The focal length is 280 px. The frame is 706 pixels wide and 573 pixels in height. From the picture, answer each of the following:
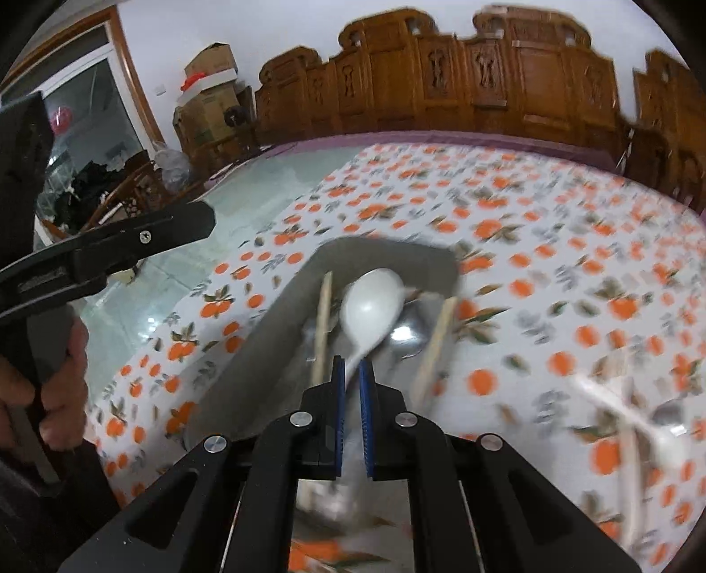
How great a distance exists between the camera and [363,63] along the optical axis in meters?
1.056

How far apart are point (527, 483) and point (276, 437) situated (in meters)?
0.071

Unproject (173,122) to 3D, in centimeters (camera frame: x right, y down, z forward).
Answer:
(-135.1, -126.9, 147.7)

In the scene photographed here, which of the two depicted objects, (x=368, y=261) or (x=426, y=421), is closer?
(x=426, y=421)

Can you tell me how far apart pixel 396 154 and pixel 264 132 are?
1.558 meters

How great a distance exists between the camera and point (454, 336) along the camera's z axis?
0.201 meters

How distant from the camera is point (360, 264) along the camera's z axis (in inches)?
9.88

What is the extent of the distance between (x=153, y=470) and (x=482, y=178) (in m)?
0.569

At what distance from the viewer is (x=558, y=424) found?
12.6 centimetres

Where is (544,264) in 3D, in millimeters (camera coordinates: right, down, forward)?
(193, -24, 227)

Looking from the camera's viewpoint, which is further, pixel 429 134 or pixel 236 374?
pixel 429 134

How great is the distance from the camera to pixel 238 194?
0.636 metres

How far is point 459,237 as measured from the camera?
0.943 feet

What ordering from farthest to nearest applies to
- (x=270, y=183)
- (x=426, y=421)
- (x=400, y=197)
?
(x=270, y=183), (x=400, y=197), (x=426, y=421)

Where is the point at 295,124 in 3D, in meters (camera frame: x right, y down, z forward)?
(-0.357, -1.021, 1.486)

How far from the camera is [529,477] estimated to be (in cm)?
4.8

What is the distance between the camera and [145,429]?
7.50 inches

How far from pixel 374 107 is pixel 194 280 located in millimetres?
1236

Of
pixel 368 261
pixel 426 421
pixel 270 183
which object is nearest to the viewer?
pixel 426 421

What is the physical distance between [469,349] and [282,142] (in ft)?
6.031

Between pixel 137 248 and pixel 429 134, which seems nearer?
pixel 137 248

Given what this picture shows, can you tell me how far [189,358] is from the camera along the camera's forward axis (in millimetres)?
251

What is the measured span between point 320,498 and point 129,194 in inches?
52.93
